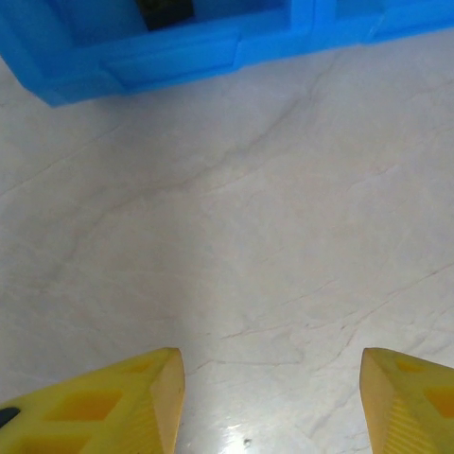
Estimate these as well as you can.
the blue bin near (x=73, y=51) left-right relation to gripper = left
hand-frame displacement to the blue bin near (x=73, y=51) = 3.9 inches left / 2.8 inches up / 5.4 inches forward
